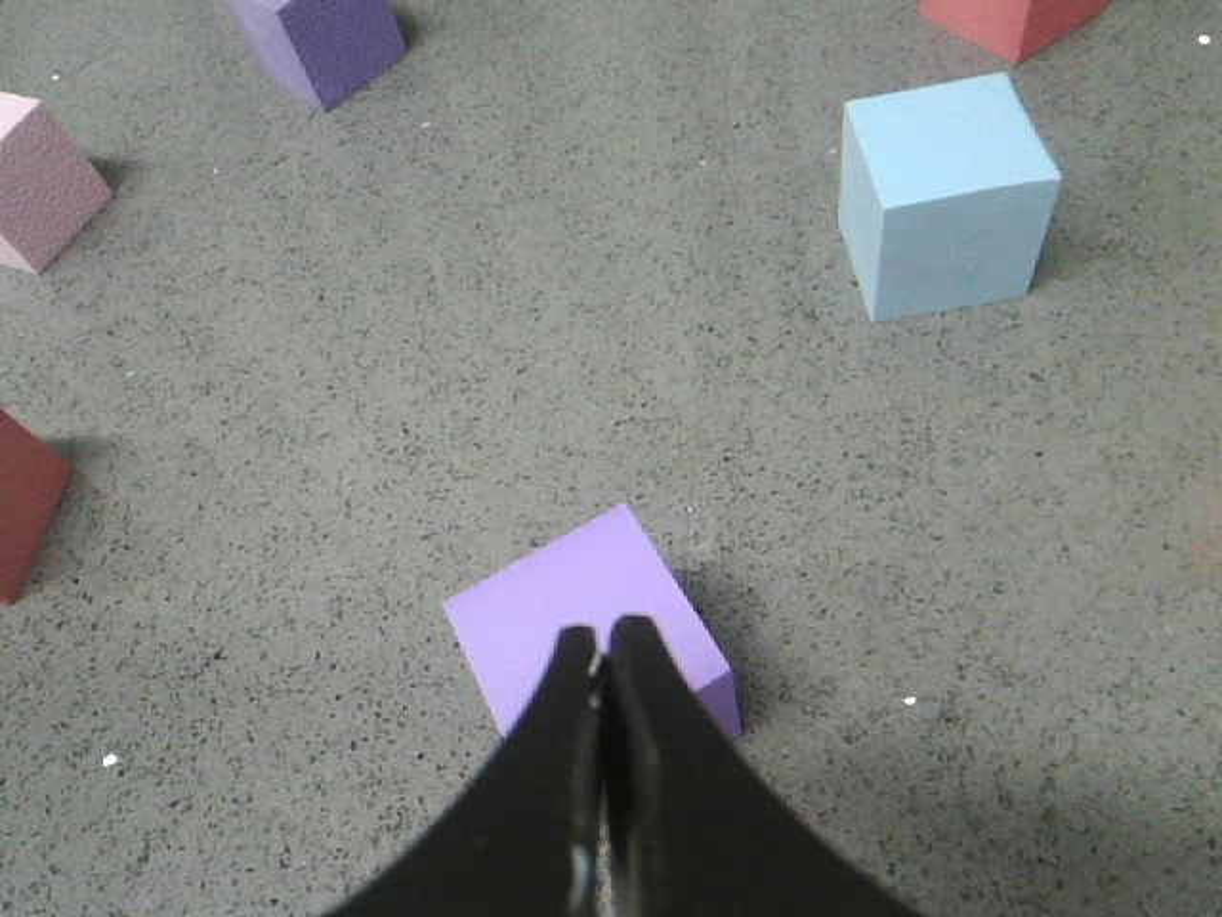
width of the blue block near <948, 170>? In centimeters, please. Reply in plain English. The estimated width of the blue block near <948, 170> is 8.7 cm.
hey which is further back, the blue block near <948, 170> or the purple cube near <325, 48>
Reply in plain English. Between the blue block near <948, 170> and the purple cube near <325, 48>, the greater distance from the camera belongs to the purple cube.
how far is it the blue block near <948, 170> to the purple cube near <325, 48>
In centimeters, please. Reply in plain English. The estimated distance from the purple cube near <325, 48> to the blue block near <948, 170> is 32.3 cm.
